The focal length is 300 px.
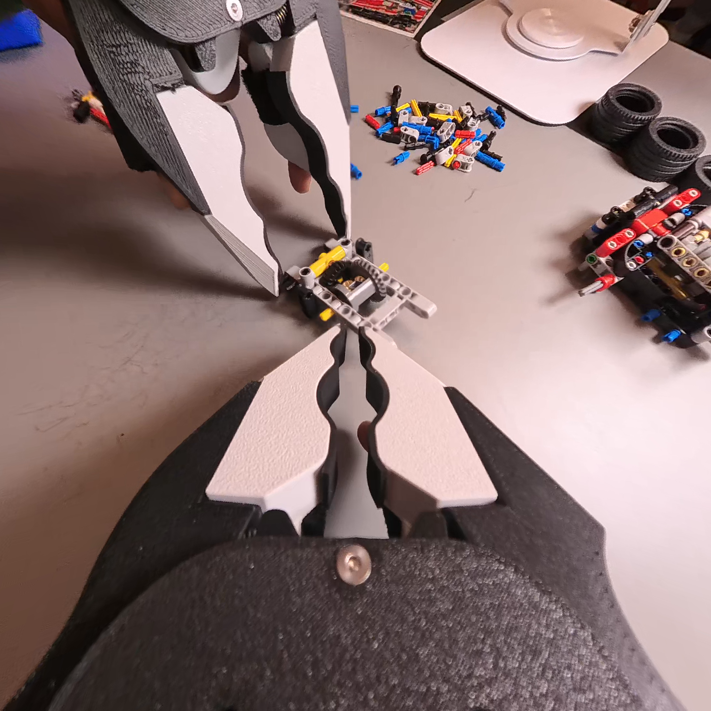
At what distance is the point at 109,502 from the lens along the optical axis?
0.489 feet

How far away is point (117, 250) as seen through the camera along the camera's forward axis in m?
0.20

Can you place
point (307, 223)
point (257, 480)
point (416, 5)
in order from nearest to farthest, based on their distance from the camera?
point (257, 480)
point (307, 223)
point (416, 5)

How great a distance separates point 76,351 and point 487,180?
0.998 ft

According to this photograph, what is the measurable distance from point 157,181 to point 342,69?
0.17 metres

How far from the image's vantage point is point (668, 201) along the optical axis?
193 mm

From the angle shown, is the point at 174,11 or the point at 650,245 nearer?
the point at 174,11

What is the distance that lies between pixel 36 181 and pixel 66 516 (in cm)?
24.0

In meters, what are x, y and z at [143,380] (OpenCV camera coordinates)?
(-0.121, 0.015, 0.171)

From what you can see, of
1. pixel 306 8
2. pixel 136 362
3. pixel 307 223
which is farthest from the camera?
pixel 307 223

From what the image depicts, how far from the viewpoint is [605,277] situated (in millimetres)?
182

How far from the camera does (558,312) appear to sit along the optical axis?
19.3 centimetres

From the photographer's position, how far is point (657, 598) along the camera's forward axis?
0.14 meters

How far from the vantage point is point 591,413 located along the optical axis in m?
0.17

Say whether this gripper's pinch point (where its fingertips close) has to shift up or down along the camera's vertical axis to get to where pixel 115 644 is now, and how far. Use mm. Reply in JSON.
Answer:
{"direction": "down", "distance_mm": 54}

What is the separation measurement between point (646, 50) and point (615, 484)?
16.45 inches

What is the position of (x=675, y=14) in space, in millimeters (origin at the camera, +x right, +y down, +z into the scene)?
(1499, -1596, 1398)

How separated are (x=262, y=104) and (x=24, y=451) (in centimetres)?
22.0

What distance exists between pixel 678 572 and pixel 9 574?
316 millimetres

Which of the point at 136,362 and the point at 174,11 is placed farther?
the point at 136,362

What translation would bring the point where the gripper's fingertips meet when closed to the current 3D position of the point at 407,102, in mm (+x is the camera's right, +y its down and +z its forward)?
(45, -209, 110)

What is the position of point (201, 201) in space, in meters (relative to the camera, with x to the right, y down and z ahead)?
(-0.065, -0.065, 0.126)

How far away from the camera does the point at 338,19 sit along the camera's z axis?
13.0cm

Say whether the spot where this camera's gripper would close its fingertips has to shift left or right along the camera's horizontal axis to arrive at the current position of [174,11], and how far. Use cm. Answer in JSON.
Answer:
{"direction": "left", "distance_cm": 5.6}

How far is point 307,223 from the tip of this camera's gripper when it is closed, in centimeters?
10.7

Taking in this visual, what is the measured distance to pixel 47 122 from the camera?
24.2 cm

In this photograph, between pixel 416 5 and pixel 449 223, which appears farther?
pixel 416 5
